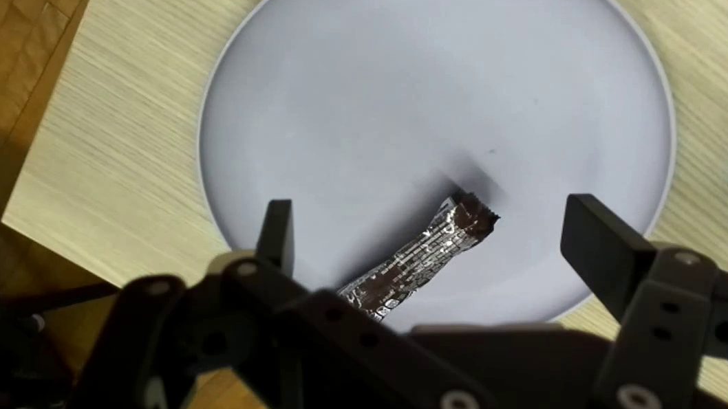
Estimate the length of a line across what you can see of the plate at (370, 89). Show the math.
Physical size ≈ 26.3 cm
Edge pixels: (235, 33), (652, 226)
Size in the image = √((652 − 235)² + (226 − 33)²) = 459 px
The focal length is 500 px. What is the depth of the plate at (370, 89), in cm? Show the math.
Depth = focal length × physical size / size in the image = 500 × 26.3 / 459 = 28.6 cm
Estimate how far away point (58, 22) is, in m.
1.069
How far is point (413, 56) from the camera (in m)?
0.270
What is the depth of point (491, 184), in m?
0.298
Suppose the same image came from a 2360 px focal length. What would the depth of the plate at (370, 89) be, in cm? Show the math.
Depth = focal length × physical size / size in the image = 2360 × 26.3 / 459 = 135.2 cm
